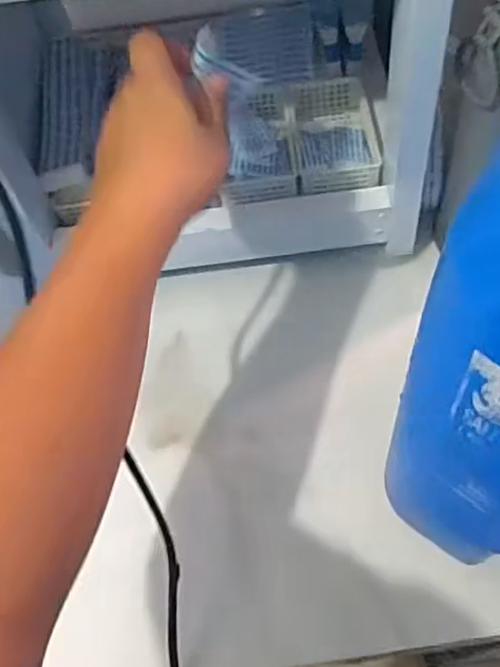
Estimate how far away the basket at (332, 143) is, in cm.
63.3
